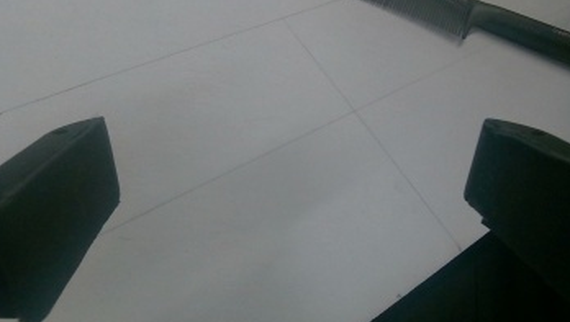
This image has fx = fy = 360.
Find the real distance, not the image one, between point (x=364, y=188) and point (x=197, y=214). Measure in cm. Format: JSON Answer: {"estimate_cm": 10.0}
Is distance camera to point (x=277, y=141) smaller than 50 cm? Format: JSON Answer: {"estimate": true}
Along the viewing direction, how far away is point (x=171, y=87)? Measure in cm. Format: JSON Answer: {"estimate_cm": 22.3}
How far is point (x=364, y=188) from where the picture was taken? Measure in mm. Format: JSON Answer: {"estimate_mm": 217}
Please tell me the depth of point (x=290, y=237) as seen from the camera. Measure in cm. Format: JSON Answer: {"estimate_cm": 19.5}
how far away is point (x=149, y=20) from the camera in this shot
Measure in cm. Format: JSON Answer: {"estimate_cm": 24.4}
